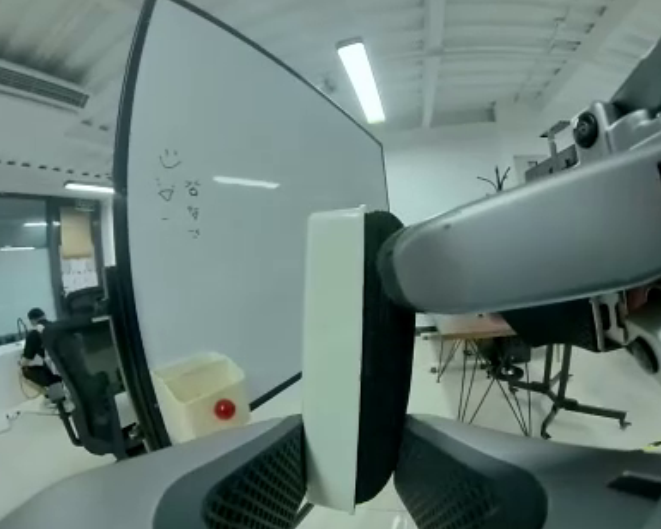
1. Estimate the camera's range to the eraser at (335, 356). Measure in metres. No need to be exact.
0.09 metres
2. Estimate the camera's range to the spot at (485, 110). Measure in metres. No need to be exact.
2.84 metres
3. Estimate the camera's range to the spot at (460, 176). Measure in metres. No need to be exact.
2.95 metres
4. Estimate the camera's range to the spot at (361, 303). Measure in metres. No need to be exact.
0.09 metres
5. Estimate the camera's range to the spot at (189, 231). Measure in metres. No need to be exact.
0.43 metres
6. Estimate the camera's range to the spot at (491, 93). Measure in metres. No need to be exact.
2.51 metres
